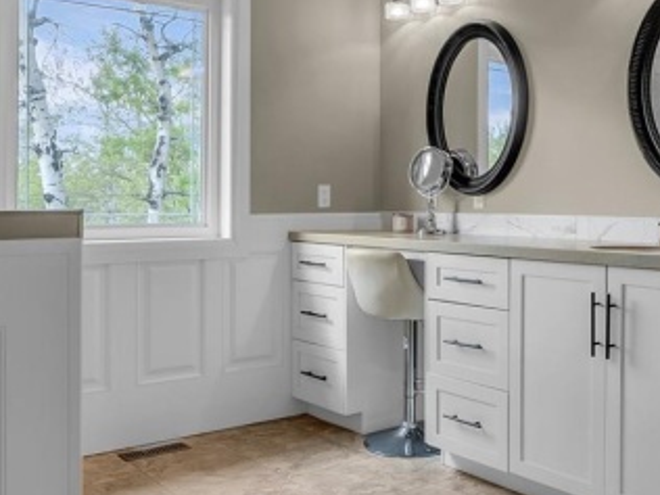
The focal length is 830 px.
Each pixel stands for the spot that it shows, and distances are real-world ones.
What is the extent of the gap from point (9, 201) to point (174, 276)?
75cm

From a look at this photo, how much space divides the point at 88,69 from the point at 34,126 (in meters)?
0.35

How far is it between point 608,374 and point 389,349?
56.6 inches

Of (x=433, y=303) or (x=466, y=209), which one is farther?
(x=466, y=209)

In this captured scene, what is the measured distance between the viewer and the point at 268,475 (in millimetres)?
3371

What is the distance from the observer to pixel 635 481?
8.16ft

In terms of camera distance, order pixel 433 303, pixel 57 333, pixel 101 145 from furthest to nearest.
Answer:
pixel 101 145 → pixel 433 303 → pixel 57 333

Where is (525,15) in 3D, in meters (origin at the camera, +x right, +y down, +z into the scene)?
(0.90, -1.06, 3.63)

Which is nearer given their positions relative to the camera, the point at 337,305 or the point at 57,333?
the point at 57,333

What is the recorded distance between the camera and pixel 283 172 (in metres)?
4.22

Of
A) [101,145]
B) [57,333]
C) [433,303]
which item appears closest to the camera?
[57,333]

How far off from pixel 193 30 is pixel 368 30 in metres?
0.96

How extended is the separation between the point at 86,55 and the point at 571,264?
7.86 feet

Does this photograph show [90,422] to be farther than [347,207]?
No

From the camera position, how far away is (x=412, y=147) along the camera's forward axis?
4.28 meters

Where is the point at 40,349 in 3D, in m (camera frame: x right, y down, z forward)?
(-0.58, 0.20, 1.81)

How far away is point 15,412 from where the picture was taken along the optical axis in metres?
1.79

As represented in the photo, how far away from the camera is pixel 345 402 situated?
150 inches

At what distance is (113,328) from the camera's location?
12.4 ft

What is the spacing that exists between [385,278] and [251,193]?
3.42ft

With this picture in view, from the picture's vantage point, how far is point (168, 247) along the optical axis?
388cm

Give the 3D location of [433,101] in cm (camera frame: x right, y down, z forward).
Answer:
(54, -75, 412)

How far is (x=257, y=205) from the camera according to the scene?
13.6 feet
